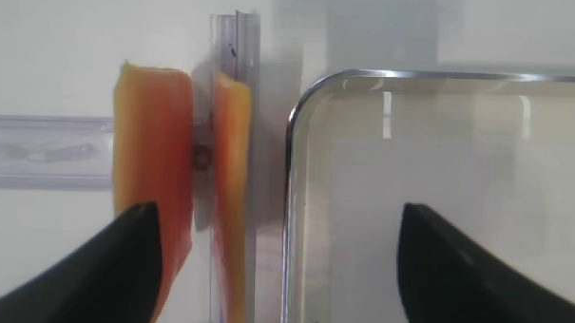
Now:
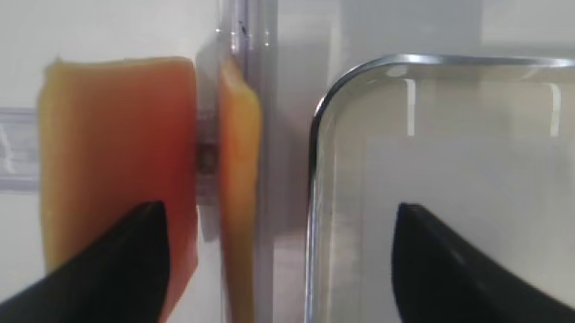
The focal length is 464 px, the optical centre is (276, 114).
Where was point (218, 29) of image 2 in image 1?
[211, 50]
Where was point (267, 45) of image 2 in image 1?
[252, 63]
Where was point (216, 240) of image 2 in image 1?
[207, 229]
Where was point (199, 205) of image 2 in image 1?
[194, 198]
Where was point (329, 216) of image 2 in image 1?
[303, 206]
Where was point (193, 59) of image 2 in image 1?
[190, 74]
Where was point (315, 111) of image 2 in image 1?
[289, 117]
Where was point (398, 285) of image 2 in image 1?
on the gripper
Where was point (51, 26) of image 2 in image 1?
[72, 46]
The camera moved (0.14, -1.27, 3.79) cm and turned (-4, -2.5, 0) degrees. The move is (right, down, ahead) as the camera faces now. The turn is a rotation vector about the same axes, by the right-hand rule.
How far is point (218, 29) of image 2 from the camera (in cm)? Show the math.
In image 1: (211, 50)
Lens distortion: small
With the camera's turn undone = (211, 50) rotated by (4, 2.5, 0) degrees = (231, 17)
Disparity in x = 231 − 218 = 13 px
Pixels from centre = 231 − 276 = -45 px
Depth = (focal length × move right − pixels from centre × move ahead) / disparity = (464 × 0.14 − (-45) × 3.79) / 13 = (64.96 − (-170.55)) / 13 = 235.51 / 13 = 18.1 cm
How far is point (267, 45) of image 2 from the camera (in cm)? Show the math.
In image 1: (252, 63)
Lens distortion: small
With the camera's turn undone = (252, 63) rotated by (4, 2.5, 0) degrees = (272, 30)
Disparity in y = 30 − 45 = -15 px
Pixels from centre = 30 − 114 = -84 px
Depth = (focal length × move down − pixels from centre × move ahead) / disparity = (464 × (-1.27) − (-84) × 3.79) / (-15) = (-589.28 − (-318.36)) / (-15) = -270.92 / (-15) = 18.1 cm
